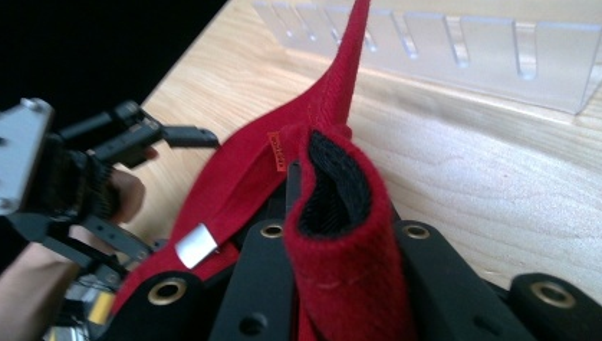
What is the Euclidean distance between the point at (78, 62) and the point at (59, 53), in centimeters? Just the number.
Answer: 3.1
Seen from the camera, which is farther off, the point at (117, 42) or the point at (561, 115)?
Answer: point at (117, 42)
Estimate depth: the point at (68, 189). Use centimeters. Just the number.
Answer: 19.4
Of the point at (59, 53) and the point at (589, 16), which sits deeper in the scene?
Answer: point at (59, 53)
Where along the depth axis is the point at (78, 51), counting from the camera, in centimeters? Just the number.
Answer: 61.5
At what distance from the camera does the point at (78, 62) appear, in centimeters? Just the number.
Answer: 62.5
